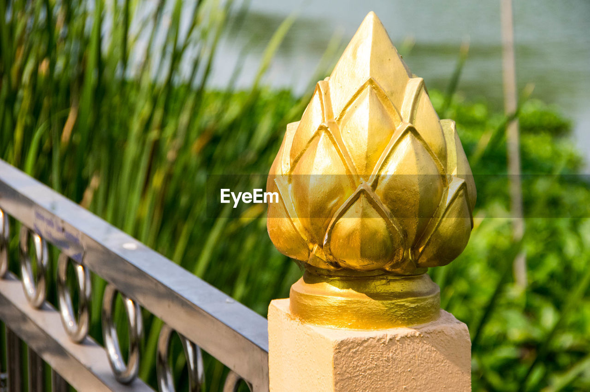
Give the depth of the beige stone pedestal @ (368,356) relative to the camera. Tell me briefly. I'd say 28.2 in.
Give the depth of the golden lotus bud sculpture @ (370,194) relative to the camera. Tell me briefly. I'd say 27.2 in.
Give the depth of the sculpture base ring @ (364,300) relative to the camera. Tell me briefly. I'd say 28.6 in.
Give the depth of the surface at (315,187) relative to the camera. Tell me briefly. I'd say 27.9 in.
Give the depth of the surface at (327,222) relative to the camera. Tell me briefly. I'd say 28.1 in.
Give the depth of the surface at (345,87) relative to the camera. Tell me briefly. I'd say 28.6 in.
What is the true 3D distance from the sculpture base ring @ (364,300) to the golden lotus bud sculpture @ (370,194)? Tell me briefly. Somewhere around 4.0 in.
